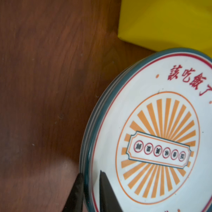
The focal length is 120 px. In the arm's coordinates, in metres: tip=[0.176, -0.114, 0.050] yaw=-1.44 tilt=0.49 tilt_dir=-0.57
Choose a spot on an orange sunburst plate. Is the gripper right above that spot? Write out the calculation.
Orange sunburst plate: at (164, 140)
Spot straight below the gripper: (89, 175)
Gap right in the image: about 0.101 m
Gap up in the image: about 0.012 m
Image right, in the arm's axes = (cos(yaw), sin(yaw)) = (cos(-1.44), sin(-1.44)) = (0.130, -0.991)
Image up, in the arm's axes = (-sin(yaw), cos(yaw)) = (0.991, 0.130)
Move = gap right * image right + gap up * image up = 0.101 * (0.130, -0.991) + 0.012 * (0.991, 0.130) = (0.025, -0.099) m
New position = tip + move = (0.176, -0.114) + (0.025, -0.099) = (0.201, -0.213) m
Length of the move = sqrt(0.025^2 + (-0.099)^2) = 0.102 m
Lined up (within 0.02 m)? 0.102 >= 0.02, so no
